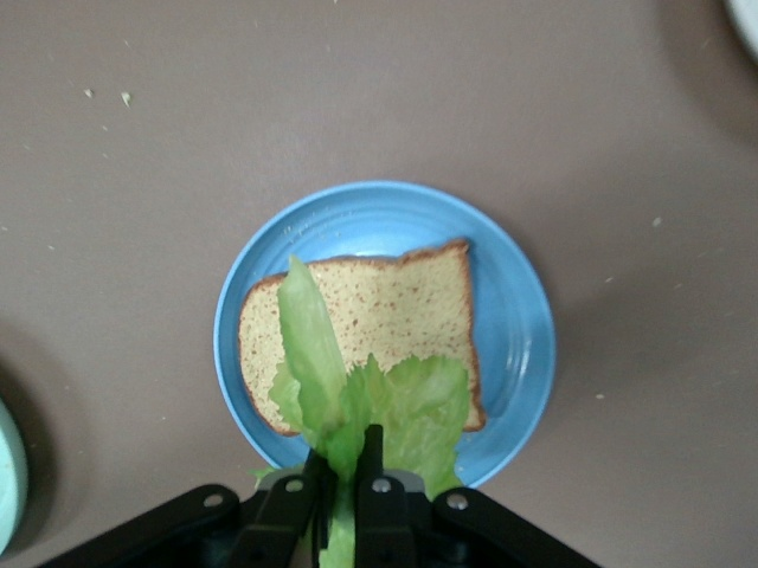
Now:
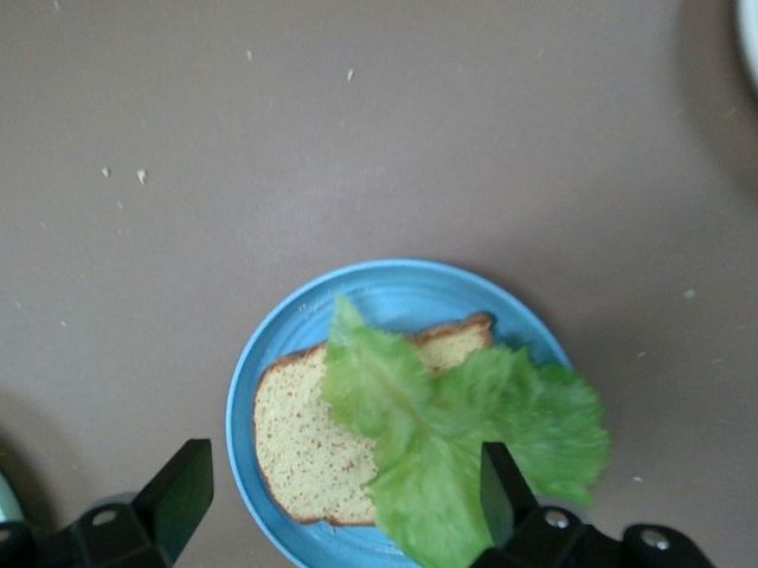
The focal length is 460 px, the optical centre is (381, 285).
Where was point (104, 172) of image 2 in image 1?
[88, 93]
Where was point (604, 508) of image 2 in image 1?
[569, 423]
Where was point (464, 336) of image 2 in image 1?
[443, 259]
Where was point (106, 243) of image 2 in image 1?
[91, 166]
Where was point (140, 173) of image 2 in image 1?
[124, 95]
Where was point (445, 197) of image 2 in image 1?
[428, 123]
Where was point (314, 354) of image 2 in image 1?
hidden
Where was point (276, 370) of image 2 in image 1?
[261, 289]
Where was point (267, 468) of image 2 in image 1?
[251, 383]
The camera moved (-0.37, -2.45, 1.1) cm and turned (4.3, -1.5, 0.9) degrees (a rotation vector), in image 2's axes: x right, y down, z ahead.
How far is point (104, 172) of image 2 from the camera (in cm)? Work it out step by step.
Same point in image 1: (88, 93)
Lens distortion: small
Corrected for the turn = (88, 93) rotated by (-4.3, 1.5, -0.9) degrees = (110, 139)
Shift in y = 139 − 172 = -33 px
Pixels from centre = 139 − 285 = -146 px
Depth = (focal length × move down − pixels from centre × move ahead) ÷ shift = (460 × (-2.45) − (-146) × 1.1) ÷ (-33) = (-1127 − (-160.6)) ÷ (-33) = -966.4 ÷ (-33) = 29.3 cm
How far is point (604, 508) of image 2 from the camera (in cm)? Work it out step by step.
Same point in image 1: (569, 423)
Lens distortion: small
Corrected for the turn = (569, 423) rotated by (-4.3, 1.5, -0.9) degrees = (591, 460)
Shift in y = 460 − 508 = -48 px
Pixels from centre = 460 − 285 = 175 px
Depth = (focal length × move down − pixels from centre × move ahead) ÷ shift = (460 × (-2.45) − 175 × 1.1) ÷ (-48) = (-1127 − 192.5) ÷ (-48) = -1319.5 ÷ (-48) = 27.5 cm
